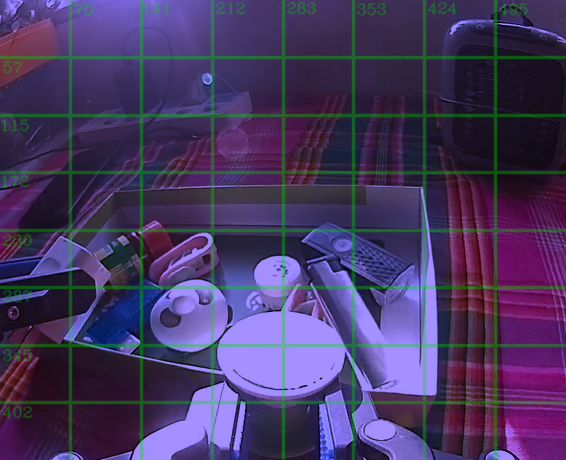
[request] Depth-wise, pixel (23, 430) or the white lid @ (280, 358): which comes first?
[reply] the white lid @ (280, 358)
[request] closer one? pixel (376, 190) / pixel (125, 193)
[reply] pixel (376, 190)
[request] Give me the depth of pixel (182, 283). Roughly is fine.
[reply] 9 inches
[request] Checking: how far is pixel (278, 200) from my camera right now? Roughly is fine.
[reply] 11 inches
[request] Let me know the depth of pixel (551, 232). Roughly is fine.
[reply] 10 inches
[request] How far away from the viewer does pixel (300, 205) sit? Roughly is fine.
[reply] 11 inches
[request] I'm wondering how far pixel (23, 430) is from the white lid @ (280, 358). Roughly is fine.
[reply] 7 inches
